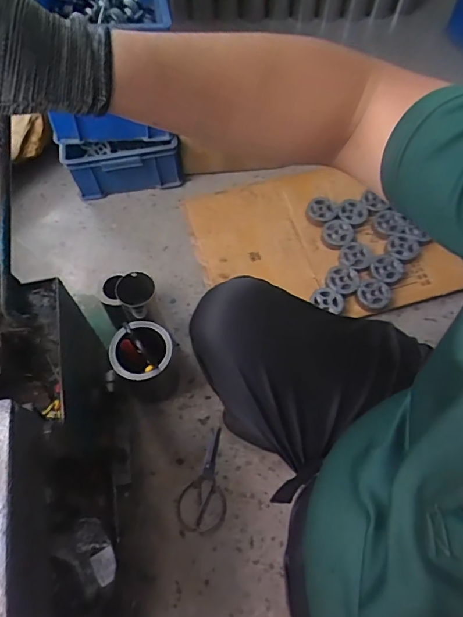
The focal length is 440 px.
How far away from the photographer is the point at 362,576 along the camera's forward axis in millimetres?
336

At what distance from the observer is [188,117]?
352 mm

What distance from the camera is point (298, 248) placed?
1.158 m

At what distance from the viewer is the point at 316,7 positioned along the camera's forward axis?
1.794 metres

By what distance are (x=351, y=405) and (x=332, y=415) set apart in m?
0.025

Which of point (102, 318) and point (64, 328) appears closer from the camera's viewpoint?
point (64, 328)

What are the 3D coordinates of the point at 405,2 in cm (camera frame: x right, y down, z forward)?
(67.6, -119.5, 172.3)

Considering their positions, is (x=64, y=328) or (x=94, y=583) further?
(x=64, y=328)

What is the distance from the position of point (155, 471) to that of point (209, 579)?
22.4 cm

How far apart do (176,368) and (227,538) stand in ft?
1.216

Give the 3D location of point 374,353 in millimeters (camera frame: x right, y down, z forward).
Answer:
(179, 57, 554)

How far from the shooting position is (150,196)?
4.161ft

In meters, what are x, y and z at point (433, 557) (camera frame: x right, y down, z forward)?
(0.127, 0.157, 0.278)

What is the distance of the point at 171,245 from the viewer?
1.195m

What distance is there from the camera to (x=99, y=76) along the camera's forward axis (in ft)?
0.994

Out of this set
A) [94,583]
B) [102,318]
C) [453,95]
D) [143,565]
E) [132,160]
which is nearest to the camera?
[453,95]

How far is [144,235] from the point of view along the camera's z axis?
3.939 feet

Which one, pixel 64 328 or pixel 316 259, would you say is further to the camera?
pixel 316 259

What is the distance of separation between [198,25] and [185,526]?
163.3cm

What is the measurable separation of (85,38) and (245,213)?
925mm

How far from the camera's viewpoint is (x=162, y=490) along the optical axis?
0.898 meters

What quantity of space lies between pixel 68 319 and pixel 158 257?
32.9 centimetres

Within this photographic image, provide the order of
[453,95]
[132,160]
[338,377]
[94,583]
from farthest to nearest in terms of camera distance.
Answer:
[132,160]
[94,583]
[338,377]
[453,95]
